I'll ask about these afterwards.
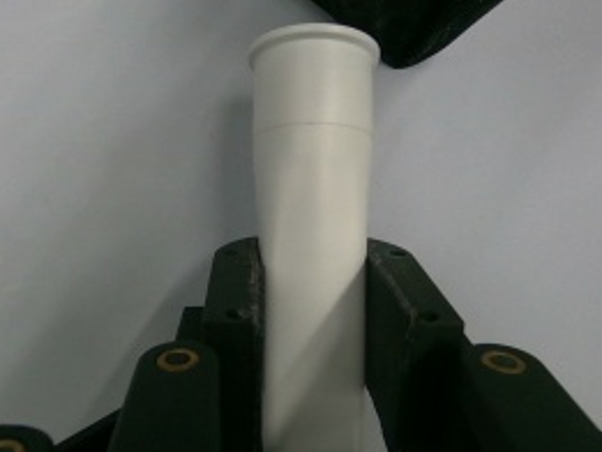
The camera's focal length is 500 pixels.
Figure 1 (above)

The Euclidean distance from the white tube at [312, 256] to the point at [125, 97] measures 7.0 cm.
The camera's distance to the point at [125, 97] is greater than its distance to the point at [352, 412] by 3.6 cm.
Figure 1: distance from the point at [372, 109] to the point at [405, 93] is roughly 4.4 cm
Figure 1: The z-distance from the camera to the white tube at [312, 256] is 8.7 cm.
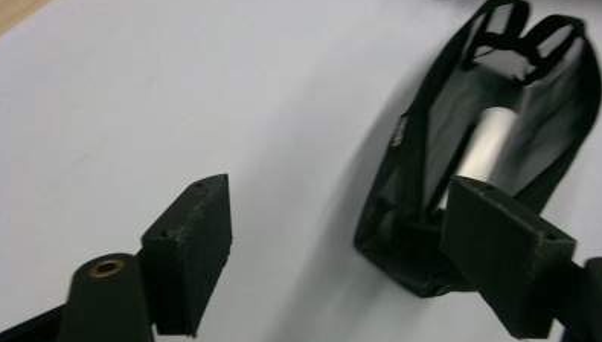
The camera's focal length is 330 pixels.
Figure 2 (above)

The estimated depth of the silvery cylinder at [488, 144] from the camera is 22.4 cm.
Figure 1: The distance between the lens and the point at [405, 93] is 13.3 cm.
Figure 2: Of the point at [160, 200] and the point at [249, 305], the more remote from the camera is the point at [160, 200].
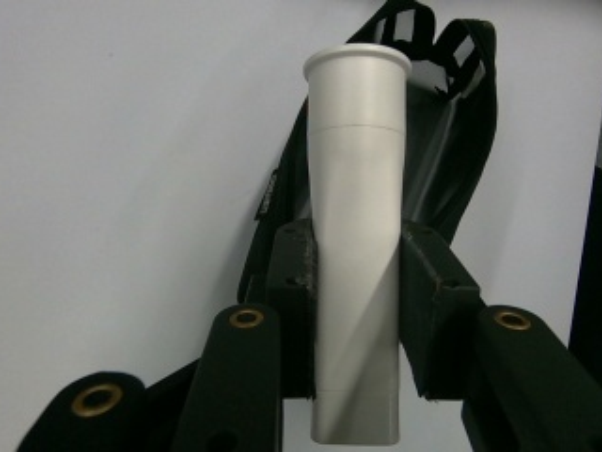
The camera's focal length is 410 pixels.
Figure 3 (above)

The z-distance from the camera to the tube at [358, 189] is 9.5 cm.
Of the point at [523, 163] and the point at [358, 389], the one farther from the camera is the point at [523, 163].
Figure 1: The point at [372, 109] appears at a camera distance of 9.4 cm.
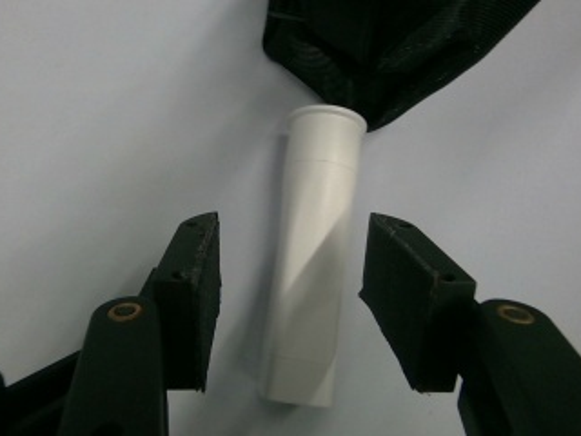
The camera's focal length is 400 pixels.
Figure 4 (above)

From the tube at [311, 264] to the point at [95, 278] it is 7.2 cm.
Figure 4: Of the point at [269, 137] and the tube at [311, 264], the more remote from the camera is the point at [269, 137].
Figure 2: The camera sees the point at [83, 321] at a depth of 5.3 cm.
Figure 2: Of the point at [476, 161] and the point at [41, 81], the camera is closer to the point at [476, 161].
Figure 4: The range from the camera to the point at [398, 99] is 13.3 cm.
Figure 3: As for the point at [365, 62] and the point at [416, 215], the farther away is the point at [416, 215].
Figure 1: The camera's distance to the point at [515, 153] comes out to 13.4 cm.
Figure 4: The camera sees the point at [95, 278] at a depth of 12.8 cm.
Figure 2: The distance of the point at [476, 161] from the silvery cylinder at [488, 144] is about 1.6 cm.
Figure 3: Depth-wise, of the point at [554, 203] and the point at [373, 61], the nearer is the point at [373, 61].
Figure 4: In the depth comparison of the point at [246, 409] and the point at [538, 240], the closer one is the point at [246, 409].
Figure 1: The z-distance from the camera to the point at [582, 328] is 12.9 cm.
